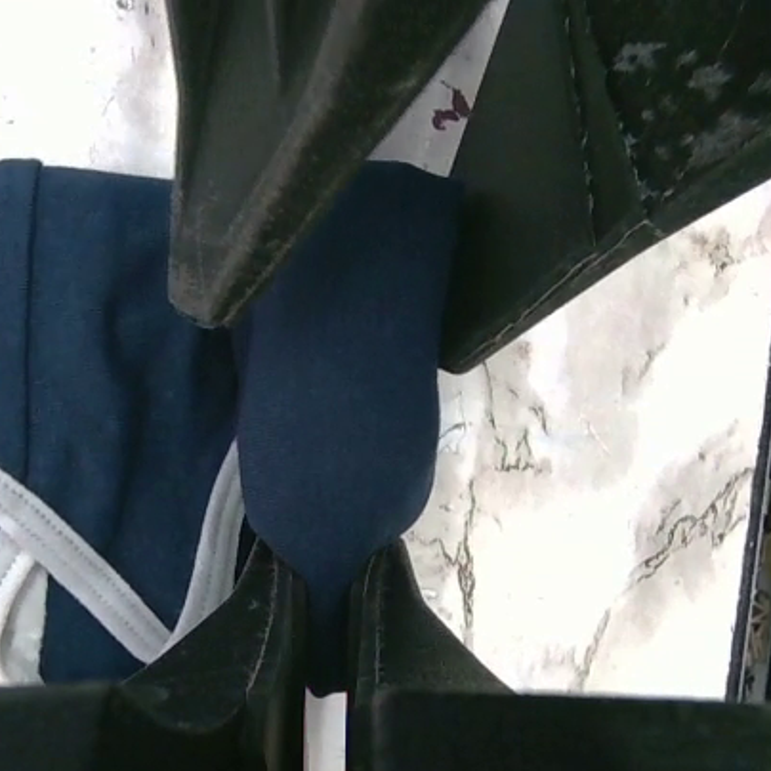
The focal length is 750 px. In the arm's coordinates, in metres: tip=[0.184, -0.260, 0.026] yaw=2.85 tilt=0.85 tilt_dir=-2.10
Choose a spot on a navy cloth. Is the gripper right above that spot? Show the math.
Navy cloth: pixel (44, 348)
Going straight down, the gripper lands at: (327, 545)
Error right in the picture: about -0.054 m
Error up in the picture: about 0.039 m
Picture right, in the arm's axes = (cos(yaw), sin(yaw)) = (cos(2.85), sin(2.85)) = (-0.958, 0.287)
Picture up, in the arm's axes = (-sin(yaw), cos(yaw)) = (-0.287, -0.958)
Move = error right * picture right + error up * picture up = -0.054 * (-0.958, 0.287) + 0.039 * (-0.287, -0.958) = (0.041, -0.053) m
Goal = tip + move = (0.184, -0.260) + (0.041, -0.053) = (0.225, -0.313) m
Distance to move = sqrt(0.041^2 + (-0.053)^2) = 0.067 m
Lined up (within 0.02 m)? 0.067 >= 0.02, so no
